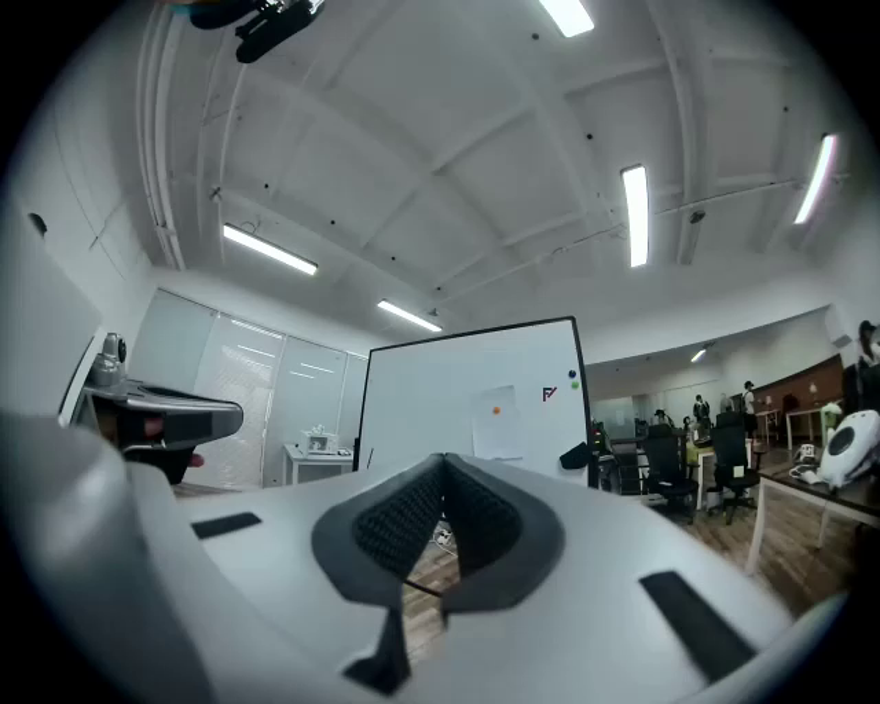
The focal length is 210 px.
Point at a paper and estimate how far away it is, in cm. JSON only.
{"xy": [497, 424], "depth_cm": 87.9}
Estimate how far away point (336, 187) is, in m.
2.149
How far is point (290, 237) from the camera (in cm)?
266.7
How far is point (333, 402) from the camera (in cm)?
344.8
